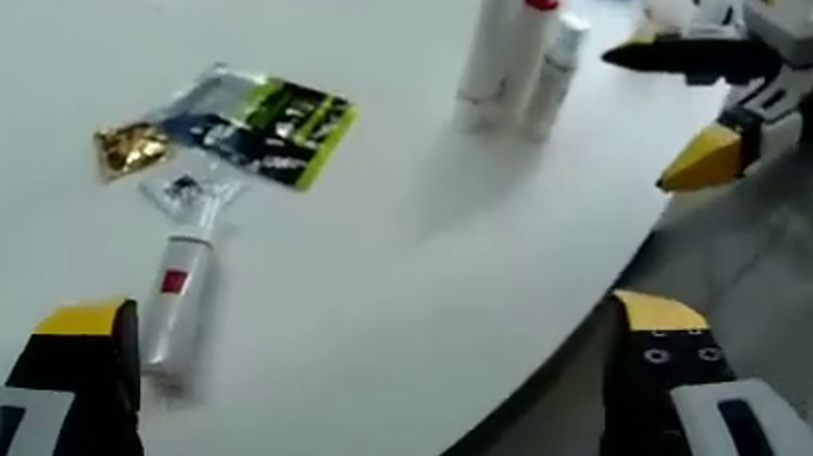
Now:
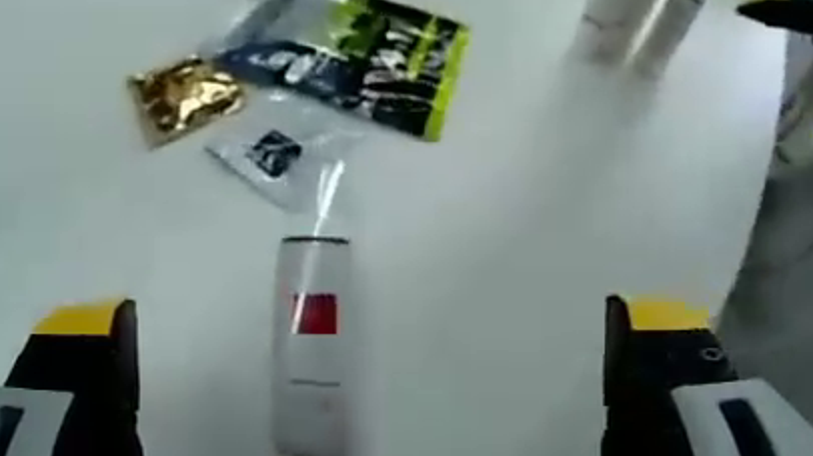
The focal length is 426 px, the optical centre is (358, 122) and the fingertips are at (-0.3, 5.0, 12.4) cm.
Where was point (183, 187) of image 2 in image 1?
[119, 212]
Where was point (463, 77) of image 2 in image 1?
[341, 143]
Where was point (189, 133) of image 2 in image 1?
[131, 173]
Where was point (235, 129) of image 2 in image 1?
[161, 173]
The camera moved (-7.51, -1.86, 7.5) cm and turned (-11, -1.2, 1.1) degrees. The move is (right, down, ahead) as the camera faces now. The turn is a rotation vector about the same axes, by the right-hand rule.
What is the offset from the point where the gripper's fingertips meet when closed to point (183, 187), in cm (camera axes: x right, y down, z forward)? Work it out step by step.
In image 1: (119, 212)
Lens distortion: too large to triangulate
Depth ~ 19.8 cm
Right of the camera ~ -8.7 cm
Down from the camera ~ 3.2 cm
Offset = (right, down, depth) - fingertips = (-8.7, 3.2, 19.8) - (-0.3, 5.0, 12.4) = (-8.4, -1.8, 7.4) cm
Is that point where the fingertips would close? no
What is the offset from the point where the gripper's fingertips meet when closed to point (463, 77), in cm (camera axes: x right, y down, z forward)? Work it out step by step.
In image 1: (341, 143)
Lens distortion: small
Corrected for the turn = (341, 143) rotated by (11, 1.2, -1.1) degrees = (349, 61)
Disparity in x = 349 - 463 = -114 px
Pixels from centre = 349 - 358 = -9 px
Depth = (focal length * move right - pixels from centre * move ahead) / disparity = (426 * (-7.51) - (-9) * 7.5) / (-114) = (-3199.26 - (-67.5)) / (-114) = -3131.76 / (-114) = 27.5 cm
Right of the camera ~ 7.0 cm
Down from the camera ~ -3.0 cm
Offset = (right, down, depth) - fingertips = (7.0, -3.0, 27.5) - (-0.3, 5.0, 12.4) = (7.3, -8.0, 15.1) cm
Is that point where the fingertips would close? no
